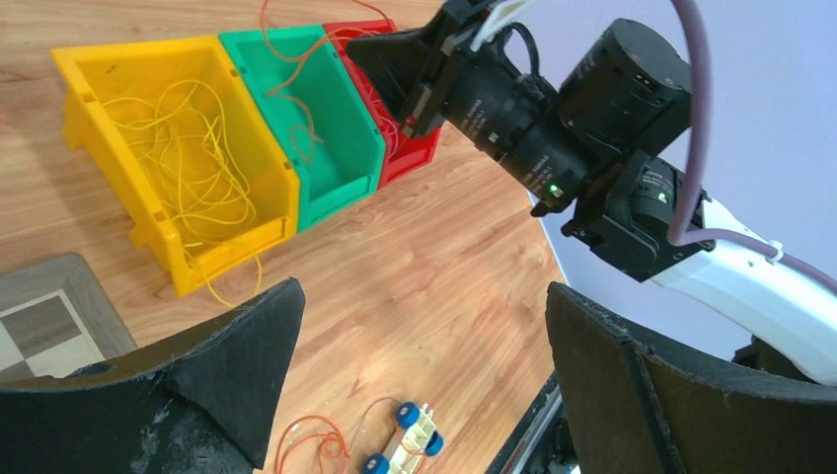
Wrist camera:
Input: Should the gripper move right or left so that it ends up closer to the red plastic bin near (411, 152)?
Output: Left.
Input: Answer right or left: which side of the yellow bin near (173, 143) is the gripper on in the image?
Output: Right.
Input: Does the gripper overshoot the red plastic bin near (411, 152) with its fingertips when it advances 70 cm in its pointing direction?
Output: Yes.
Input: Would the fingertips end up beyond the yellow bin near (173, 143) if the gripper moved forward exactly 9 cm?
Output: No.
